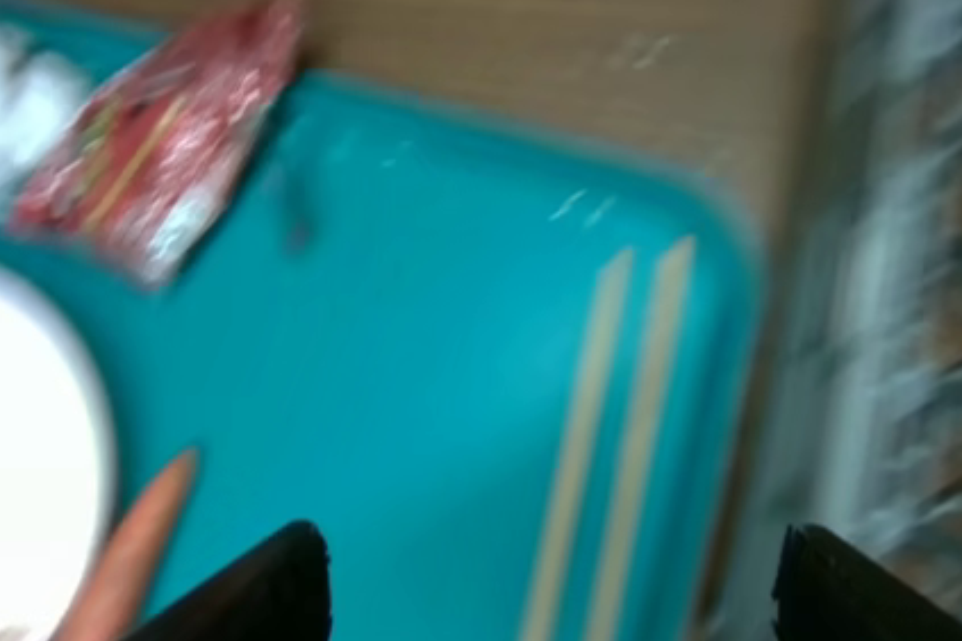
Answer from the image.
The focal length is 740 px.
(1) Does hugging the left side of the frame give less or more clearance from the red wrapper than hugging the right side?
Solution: Less.
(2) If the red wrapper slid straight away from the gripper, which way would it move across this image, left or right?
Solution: Left.
